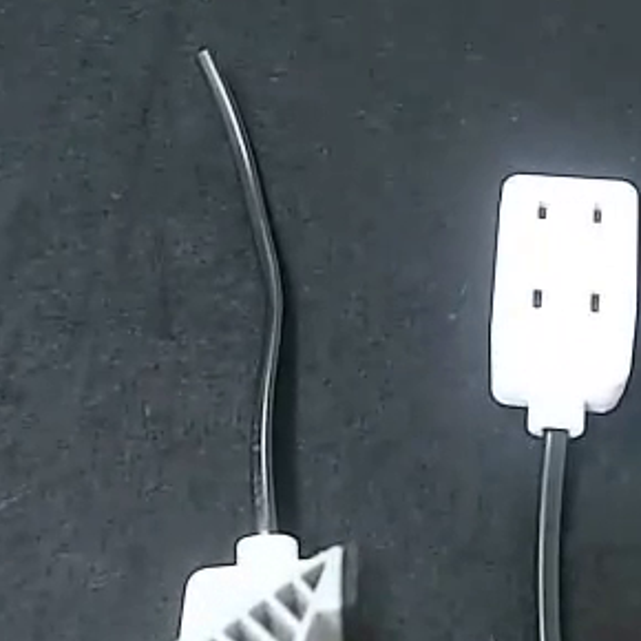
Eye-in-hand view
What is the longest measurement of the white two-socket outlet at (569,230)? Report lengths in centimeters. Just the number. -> 5.3
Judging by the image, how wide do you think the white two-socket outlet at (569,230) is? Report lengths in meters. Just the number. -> 0.029
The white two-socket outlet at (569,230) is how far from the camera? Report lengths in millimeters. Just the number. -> 208
